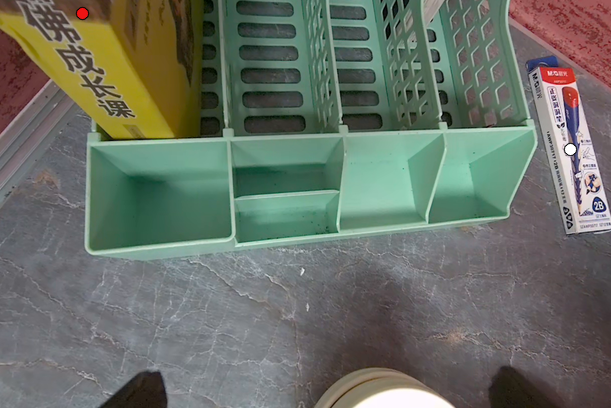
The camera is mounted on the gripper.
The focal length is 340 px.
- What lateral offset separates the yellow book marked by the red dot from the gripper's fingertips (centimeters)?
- Looks like 8.5 cm to the left.
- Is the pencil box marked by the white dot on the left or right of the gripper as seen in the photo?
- Should be right.
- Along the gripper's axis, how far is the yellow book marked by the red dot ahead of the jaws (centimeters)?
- Estimated 7.0 cm.
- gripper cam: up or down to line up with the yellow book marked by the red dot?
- Should be up.
